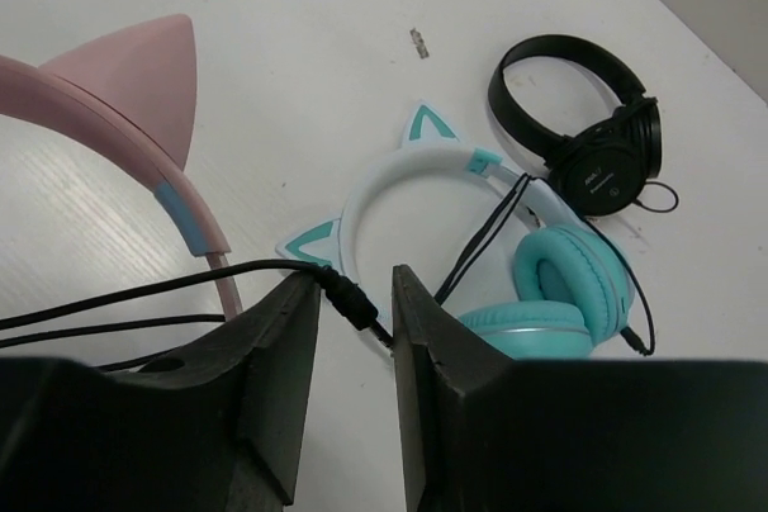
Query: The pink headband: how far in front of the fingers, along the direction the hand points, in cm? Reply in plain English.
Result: Along the gripper's pointing direction, the pink headband lies ahead of the fingertips by 3.1 centimeters.
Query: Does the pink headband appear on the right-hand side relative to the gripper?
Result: No.
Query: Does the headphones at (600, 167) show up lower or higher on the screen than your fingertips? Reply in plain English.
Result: In the image, the headphones at (600, 167) appears higher than the fingertips.
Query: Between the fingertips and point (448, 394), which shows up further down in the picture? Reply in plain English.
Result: In the picture, point (448, 394) appears further down.
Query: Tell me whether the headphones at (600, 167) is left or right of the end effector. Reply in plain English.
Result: For alignment with the headphones at (600, 167), the direction of travel is right.
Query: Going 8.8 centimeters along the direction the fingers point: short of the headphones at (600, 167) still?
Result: Yes.
